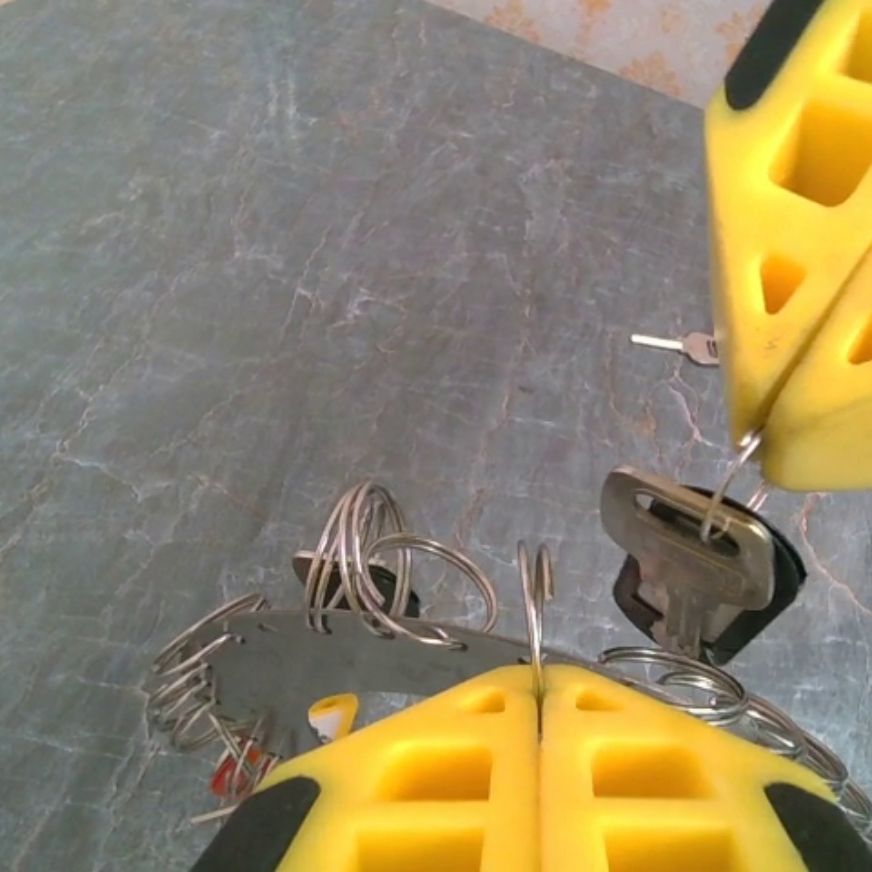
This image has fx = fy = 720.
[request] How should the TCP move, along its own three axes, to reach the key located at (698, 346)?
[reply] 8.9cm to the right, 5.7cm down and 31.9cm forward
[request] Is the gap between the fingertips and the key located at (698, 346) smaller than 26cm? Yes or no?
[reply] no
